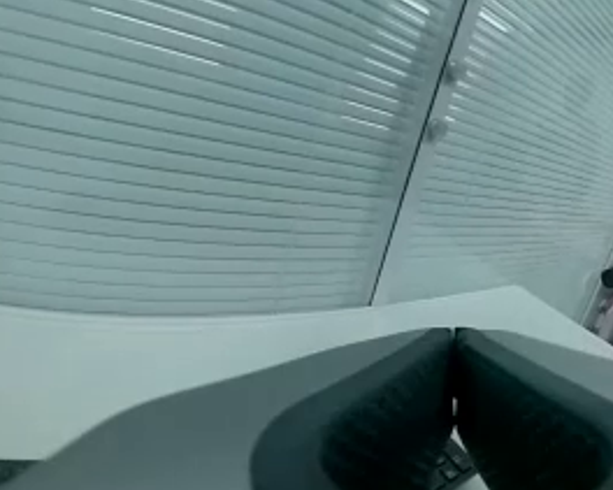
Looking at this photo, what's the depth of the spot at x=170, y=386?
46.4 cm.
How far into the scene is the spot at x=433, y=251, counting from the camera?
72.1 cm.
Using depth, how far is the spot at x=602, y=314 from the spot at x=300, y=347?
167.6 cm.
